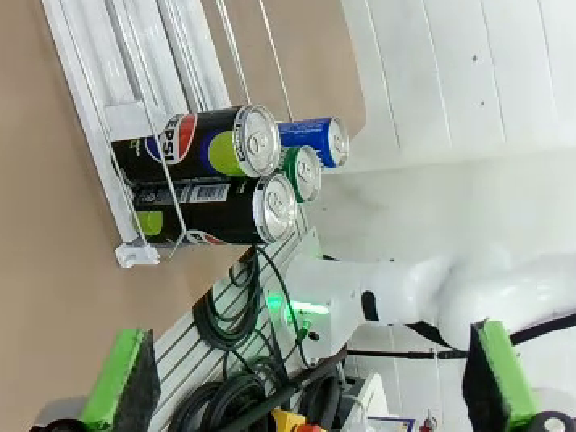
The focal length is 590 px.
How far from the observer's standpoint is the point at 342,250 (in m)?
2.355

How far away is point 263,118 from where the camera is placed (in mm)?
439

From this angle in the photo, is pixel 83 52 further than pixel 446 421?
No

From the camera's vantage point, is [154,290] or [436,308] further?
[436,308]

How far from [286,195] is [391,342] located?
182.8cm

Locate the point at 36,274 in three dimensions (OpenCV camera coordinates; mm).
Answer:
(-191, 48, 419)

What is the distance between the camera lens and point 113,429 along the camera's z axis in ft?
0.339

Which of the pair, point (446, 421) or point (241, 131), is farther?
point (446, 421)

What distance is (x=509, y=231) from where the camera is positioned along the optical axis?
202.2cm

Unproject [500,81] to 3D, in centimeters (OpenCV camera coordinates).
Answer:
(72.5, -43.6, 185.1)

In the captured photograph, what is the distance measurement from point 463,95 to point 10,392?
71.55 inches

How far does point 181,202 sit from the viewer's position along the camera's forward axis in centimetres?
46.0

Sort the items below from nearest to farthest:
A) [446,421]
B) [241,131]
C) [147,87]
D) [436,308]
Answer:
[241,131] < [147,87] < [436,308] < [446,421]

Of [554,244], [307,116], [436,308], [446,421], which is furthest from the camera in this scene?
[446,421]

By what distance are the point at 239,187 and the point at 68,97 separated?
0.161 m

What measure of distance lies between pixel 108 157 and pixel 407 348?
186.0cm

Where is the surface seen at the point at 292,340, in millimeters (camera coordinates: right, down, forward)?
(11, 227, 1048)

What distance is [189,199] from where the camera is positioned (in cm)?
45.6

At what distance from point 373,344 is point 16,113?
1.978m

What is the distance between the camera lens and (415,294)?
95.9 cm

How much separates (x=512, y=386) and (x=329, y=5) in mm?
924

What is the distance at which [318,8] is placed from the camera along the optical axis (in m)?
0.905

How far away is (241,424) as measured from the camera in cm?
84.6
